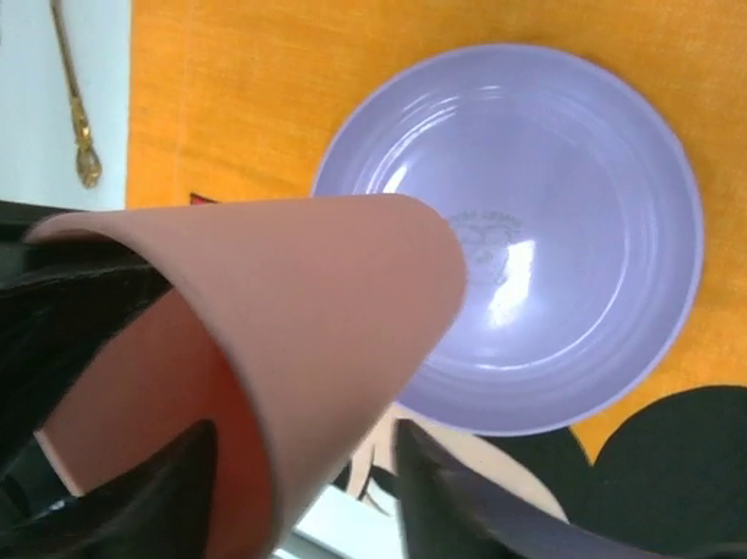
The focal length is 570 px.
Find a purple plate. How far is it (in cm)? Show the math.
Position in the image: (561, 180)
Opposite edges: (448, 53), (598, 409)
Apparent size = √((598 - 448)² + (409 - 53)²) = 386 px
Real size ≈ 18.9 cm
Depth = focal length · real size / apparent size = 570 · 18.9 / 386 = 27.9 cm
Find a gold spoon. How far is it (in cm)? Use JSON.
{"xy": [87, 159], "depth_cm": 42.9}
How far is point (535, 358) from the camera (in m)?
0.315
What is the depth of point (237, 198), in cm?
37.5
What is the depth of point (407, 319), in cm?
15.7
